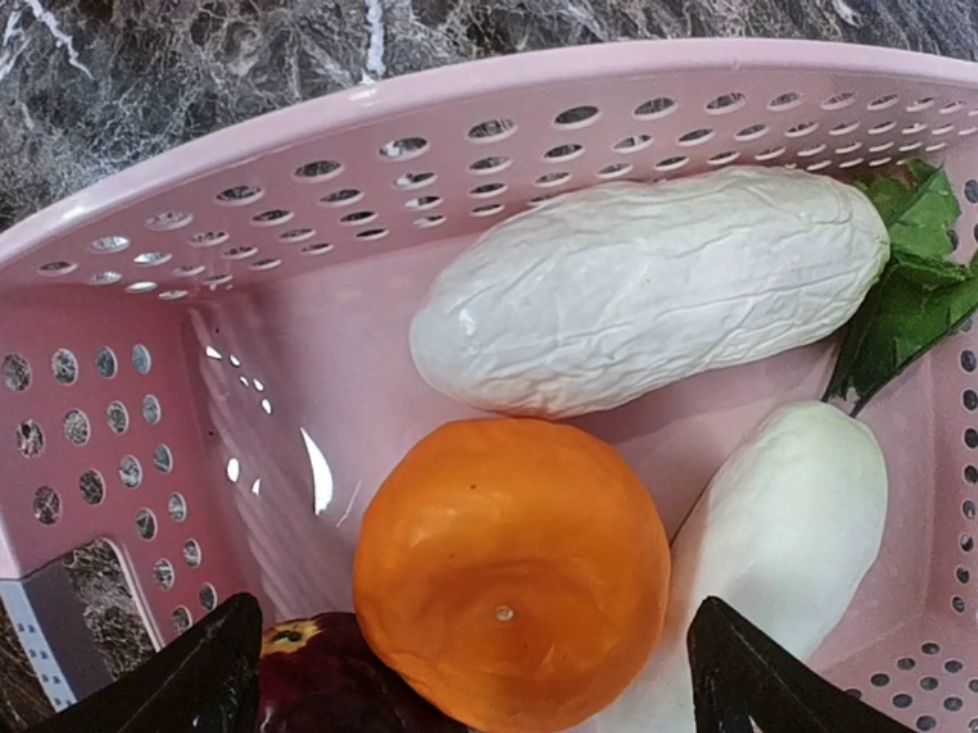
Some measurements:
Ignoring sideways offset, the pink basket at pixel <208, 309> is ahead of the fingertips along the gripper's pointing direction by 8.0 centimetres.
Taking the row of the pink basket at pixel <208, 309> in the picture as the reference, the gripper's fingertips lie below it.
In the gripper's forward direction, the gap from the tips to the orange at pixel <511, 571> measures 1.1 centimetres.
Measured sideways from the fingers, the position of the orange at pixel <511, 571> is 0.7 centimetres to the right.
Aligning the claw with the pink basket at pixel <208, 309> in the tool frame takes 8.4 centimetres to the left and 4.0 centimetres up.
